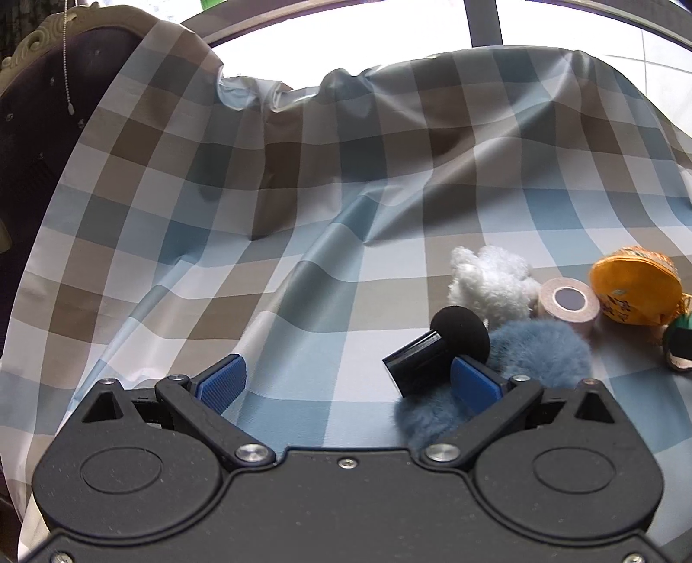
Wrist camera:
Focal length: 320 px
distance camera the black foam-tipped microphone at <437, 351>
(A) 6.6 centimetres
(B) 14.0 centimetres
B
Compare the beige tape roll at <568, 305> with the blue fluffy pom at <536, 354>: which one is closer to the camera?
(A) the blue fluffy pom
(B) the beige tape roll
A
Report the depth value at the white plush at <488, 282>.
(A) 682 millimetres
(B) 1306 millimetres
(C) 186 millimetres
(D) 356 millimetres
C
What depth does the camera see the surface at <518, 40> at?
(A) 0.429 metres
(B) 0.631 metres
A
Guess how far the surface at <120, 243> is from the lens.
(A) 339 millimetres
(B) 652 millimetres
A
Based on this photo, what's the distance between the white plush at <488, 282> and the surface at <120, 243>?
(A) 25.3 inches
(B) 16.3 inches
B
